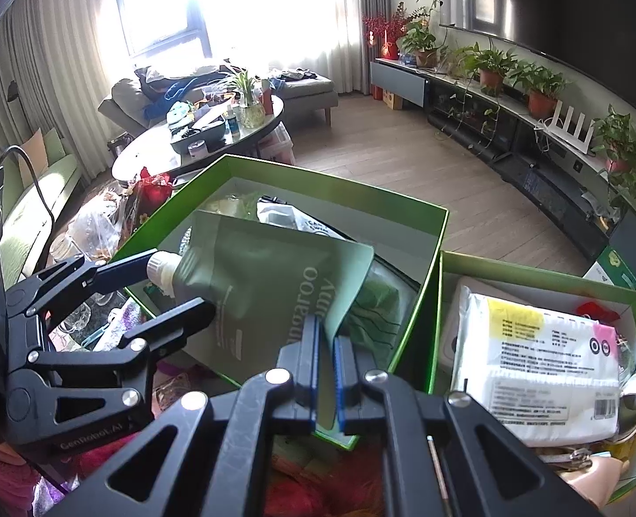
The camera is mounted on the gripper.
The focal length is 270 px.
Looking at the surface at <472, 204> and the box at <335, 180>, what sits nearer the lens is the box at <335, 180>.
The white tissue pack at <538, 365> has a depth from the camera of 10.3cm.
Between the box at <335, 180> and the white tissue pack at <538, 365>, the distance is 22.7cm.
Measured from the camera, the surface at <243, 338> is 11.9cm away.
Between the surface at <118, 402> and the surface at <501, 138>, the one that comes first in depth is the surface at <118, 402>.
